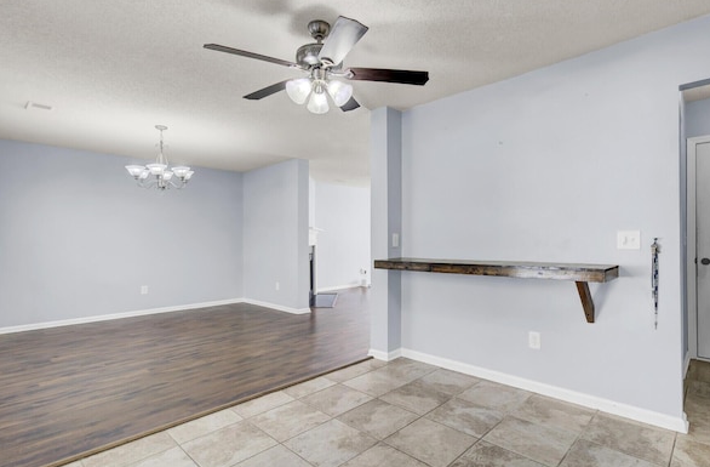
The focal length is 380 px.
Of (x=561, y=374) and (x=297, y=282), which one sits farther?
(x=297, y=282)

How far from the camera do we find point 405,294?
356 cm

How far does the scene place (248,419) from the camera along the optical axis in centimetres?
242

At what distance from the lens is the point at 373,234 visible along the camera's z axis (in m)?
3.61

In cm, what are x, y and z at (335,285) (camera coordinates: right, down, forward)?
(-44, 118, 848)

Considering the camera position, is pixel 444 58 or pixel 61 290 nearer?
pixel 444 58

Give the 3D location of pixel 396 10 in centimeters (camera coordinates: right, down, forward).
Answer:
(23, -120, 204)

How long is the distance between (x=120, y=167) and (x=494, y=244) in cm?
531

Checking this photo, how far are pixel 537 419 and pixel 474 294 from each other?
102 centimetres

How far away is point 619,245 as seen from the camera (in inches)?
92.8

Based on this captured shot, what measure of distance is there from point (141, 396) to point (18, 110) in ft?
9.62

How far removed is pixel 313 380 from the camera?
3071 mm

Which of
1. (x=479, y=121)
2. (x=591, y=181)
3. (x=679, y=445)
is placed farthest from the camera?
(x=479, y=121)

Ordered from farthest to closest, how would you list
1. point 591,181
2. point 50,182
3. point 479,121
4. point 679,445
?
point 50,182
point 479,121
point 591,181
point 679,445

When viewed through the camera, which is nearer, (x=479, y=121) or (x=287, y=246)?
(x=479, y=121)

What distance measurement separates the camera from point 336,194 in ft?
28.0

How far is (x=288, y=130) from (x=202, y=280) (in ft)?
11.2

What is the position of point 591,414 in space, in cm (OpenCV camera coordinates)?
(153, 117, 236)

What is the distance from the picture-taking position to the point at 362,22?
7.09 feet

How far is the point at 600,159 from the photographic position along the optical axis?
8.04ft

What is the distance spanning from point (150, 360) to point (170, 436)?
166 centimetres

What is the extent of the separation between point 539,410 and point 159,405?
260cm

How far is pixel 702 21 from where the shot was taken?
207 centimetres
